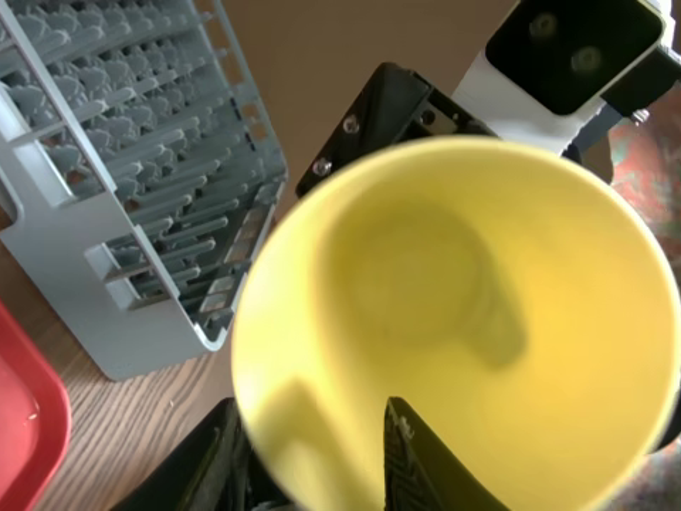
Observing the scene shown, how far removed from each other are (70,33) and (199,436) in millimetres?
486

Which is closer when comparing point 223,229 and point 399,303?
point 399,303

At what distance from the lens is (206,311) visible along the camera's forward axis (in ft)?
1.397

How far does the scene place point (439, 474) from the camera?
0.063 m

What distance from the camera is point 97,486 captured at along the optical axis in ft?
1.151

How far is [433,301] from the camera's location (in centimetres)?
14.3

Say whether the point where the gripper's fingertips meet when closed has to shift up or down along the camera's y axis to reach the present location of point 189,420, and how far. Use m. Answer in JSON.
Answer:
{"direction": "down", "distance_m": 0.145}

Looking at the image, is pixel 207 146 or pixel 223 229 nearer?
pixel 223 229

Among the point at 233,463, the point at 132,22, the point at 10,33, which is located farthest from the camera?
the point at 132,22

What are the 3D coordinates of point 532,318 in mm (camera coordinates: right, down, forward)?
(52, 17, 127)

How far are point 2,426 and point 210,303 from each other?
197 mm

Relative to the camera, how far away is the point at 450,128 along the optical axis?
0.180m

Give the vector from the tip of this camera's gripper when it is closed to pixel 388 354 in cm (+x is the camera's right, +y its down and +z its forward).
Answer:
(2.0, -0.4, 4.8)

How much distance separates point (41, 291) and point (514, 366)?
14.09 inches

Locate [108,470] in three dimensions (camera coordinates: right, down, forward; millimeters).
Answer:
(-191, 177, 366)

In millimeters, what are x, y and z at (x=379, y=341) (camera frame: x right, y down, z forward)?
(12, 27, 144)

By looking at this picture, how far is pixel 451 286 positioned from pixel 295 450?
68 millimetres

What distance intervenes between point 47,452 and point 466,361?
31.4cm

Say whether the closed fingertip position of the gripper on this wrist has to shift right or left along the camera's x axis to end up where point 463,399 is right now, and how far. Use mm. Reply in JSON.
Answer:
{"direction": "right", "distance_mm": 41}

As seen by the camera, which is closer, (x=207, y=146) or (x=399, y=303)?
(x=399, y=303)

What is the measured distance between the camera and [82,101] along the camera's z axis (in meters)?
0.431

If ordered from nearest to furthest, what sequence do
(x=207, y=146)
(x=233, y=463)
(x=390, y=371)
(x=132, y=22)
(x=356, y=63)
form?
(x=233, y=463), (x=390, y=371), (x=132, y=22), (x=207, y=146), (x=356, y=63)

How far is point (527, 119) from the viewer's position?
17.8 centimetres

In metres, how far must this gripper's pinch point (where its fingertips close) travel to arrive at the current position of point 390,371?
0.051

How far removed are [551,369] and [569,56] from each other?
10.8 cm

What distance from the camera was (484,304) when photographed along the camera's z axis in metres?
0.136

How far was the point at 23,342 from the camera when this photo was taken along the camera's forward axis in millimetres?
306
